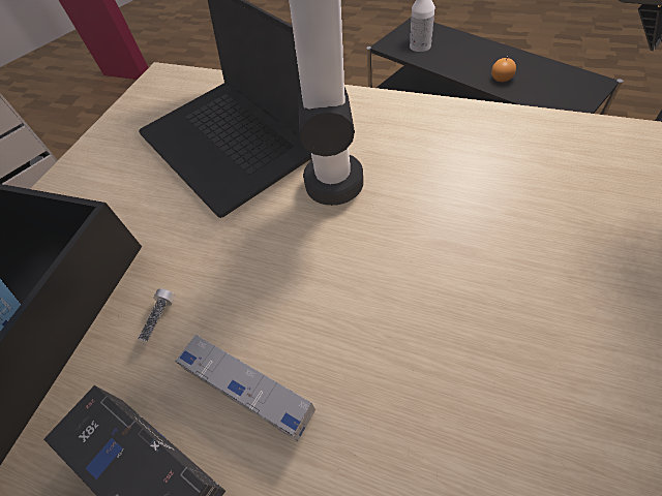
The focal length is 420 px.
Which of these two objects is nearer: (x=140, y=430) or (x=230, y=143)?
(x=140, y=430)

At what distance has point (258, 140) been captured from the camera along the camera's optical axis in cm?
86.6

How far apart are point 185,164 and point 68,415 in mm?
503

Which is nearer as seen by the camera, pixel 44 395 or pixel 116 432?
pixel 116 432

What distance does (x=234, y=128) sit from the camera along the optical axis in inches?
35.33

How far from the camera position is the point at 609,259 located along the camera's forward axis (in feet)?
2.092

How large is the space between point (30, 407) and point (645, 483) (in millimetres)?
788

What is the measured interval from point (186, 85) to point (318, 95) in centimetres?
58.5

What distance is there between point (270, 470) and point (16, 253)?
0.622 m

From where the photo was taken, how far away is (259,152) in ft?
2.767

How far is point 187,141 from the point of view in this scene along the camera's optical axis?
89.0 cm

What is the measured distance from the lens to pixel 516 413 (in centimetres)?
52.8

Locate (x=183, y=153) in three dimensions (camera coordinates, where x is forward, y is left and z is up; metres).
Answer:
(0.868, 0.306, 0.197)

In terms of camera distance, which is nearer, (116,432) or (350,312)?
(116,432)

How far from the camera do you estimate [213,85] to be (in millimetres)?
1022

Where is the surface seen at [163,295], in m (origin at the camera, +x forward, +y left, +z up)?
(0.652, 0.261, -0.073)

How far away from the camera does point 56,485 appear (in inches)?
21.12
